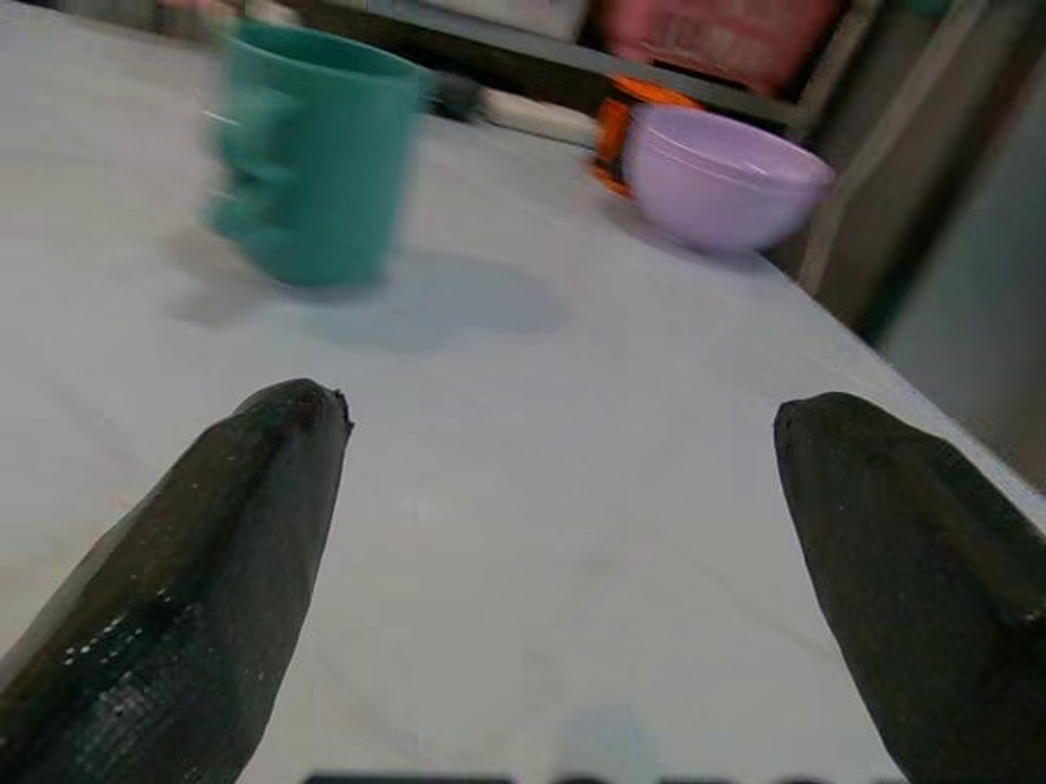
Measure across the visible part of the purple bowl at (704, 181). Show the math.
Physical size ≈ 14.1 cm
Edges: (626, 156), (808, 214)
Size in pixels = √((808 - 626)² + (214 - 156)²) = 191 px
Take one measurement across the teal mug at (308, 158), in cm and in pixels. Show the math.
Physical size ≈ 7.4 cm
Edges: (213, 136), (403, 180)
Size in pixels = √((403 - 213)² + (180 - 136)²) = 195 px
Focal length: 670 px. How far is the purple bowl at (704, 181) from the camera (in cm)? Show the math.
Depth = focal length × physical size / size in pixels = 670 × 14.1 / 191 = 49.5 cm
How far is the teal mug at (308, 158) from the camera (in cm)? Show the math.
Depth = focal length × physical size / size in pixels = 670 × 7.4 / 195 = 25.4 cm
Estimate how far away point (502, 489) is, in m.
0.220
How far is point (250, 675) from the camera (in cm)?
6.8
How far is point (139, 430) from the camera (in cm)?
20.2
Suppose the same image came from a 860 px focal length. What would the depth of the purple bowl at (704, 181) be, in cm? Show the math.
Depth = focal length × physical size / size in pixels = 860 × 14.1 / 191 = 63.5 cm
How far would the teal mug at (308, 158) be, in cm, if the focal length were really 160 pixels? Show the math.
Depth = focal length × physical size / size in pixels = 160 × 7.4 / 195 = 6.1 cm
